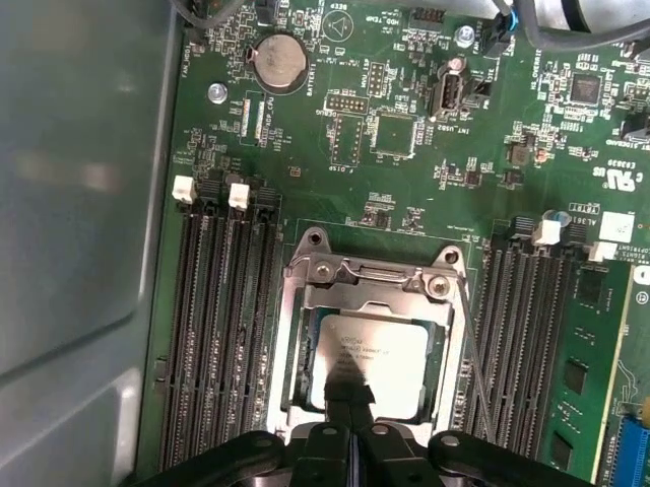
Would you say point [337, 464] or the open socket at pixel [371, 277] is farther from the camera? The open socket at pixel [371, 277].
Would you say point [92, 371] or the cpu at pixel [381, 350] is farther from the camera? The cpu at pixel [381, 350].
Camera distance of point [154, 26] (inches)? 5.6 in.
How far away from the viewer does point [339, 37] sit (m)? 0.161 m.
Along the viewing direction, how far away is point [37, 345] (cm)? 10.3 cm.
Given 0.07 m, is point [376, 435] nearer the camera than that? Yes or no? No.
